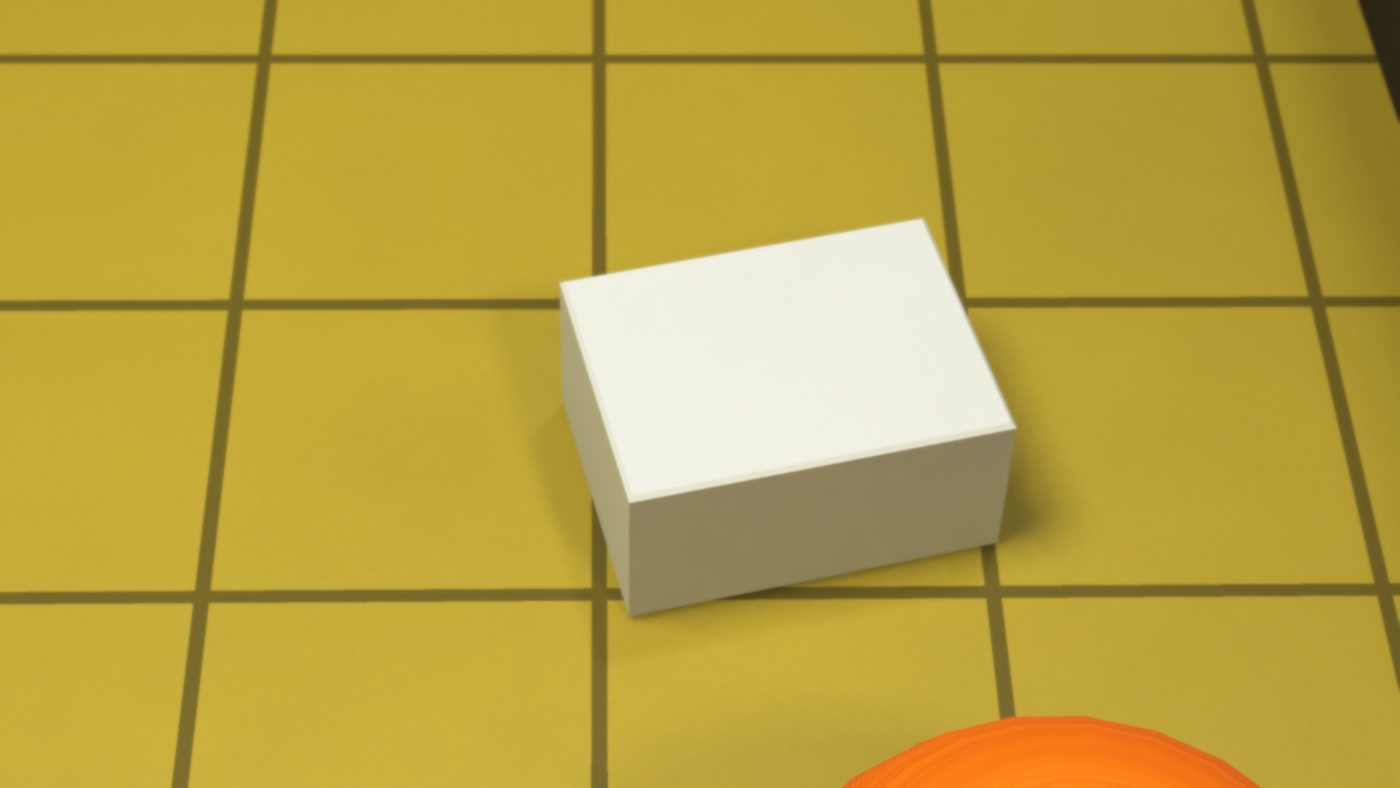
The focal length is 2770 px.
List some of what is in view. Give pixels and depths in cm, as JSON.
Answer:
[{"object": "block", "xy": [782, 415], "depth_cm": 32.9}]

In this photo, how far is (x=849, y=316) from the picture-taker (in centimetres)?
34.0

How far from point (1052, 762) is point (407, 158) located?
16.6 centimetres

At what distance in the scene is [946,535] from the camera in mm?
342

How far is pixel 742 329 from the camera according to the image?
338mm

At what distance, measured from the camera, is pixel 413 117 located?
395mm

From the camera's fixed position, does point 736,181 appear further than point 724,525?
Yes

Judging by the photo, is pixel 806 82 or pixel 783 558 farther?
pixel 806 82

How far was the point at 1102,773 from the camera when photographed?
0.836 feet

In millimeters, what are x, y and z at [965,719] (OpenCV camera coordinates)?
(32, 39, 329)

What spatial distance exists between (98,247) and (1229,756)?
16.5cm

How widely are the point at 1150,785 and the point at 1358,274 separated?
0.470ft

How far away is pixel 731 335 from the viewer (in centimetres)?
33.7

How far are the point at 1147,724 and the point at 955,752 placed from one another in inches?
2.91

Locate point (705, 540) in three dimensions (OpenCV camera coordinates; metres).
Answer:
(0.001, 0.017, 0.330)

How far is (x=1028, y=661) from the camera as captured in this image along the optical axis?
1.099 feet

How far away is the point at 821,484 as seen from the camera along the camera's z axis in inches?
12.89

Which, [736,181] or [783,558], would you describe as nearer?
[783,558]
